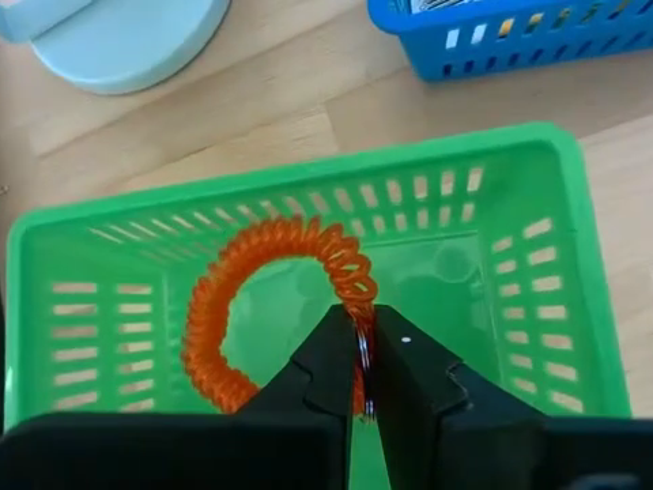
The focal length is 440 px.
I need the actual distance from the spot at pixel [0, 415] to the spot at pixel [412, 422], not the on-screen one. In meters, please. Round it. roughly 0.19 m
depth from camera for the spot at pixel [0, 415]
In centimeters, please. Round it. Approximately 17 cm.
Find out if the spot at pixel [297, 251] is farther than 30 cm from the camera No
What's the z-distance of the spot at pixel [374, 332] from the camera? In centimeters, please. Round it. It's roughly 9 cm from the lens.
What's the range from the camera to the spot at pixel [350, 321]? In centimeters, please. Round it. About 10 cm.
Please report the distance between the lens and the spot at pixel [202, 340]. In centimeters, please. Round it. Roughly 11 cm from the viewpoint.
